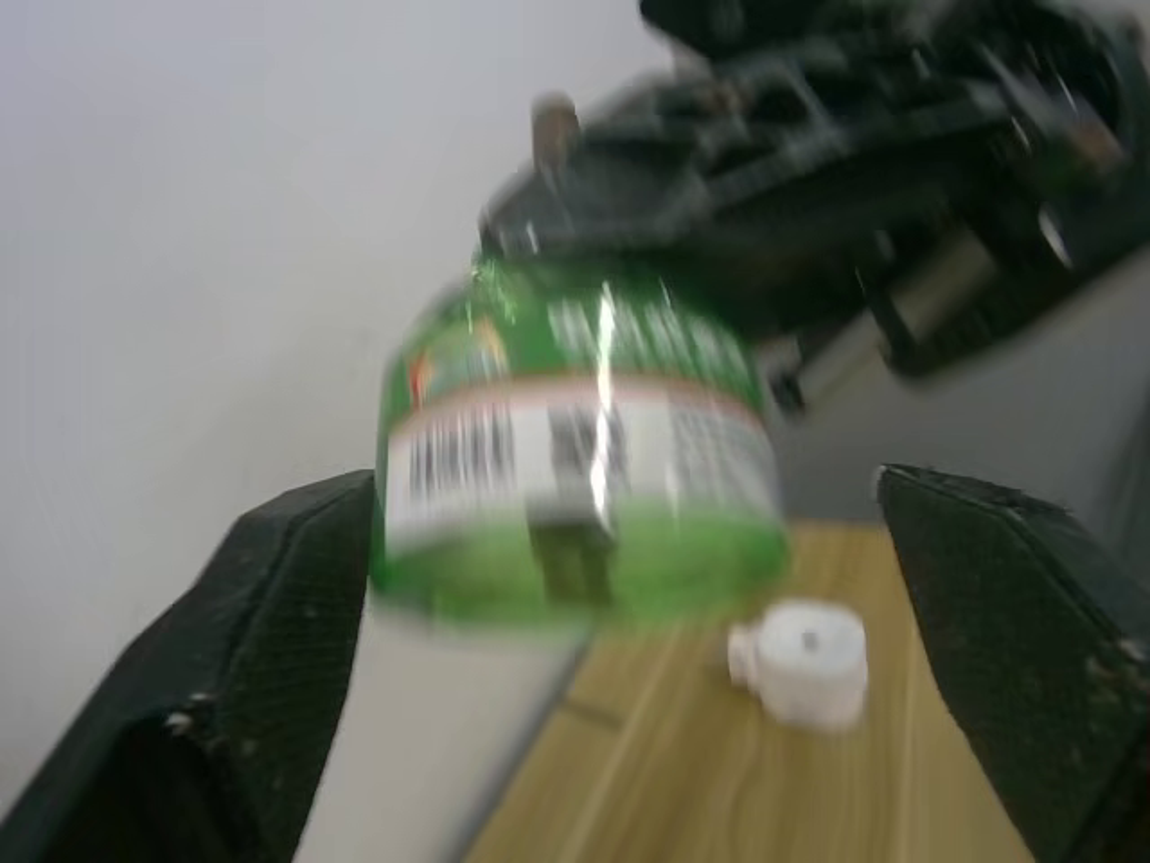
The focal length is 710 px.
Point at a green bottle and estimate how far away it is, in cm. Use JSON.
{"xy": [577, 462], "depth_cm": 7.9}
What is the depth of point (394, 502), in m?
0.088
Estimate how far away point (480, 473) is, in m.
0.082
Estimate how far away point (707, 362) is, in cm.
8.8
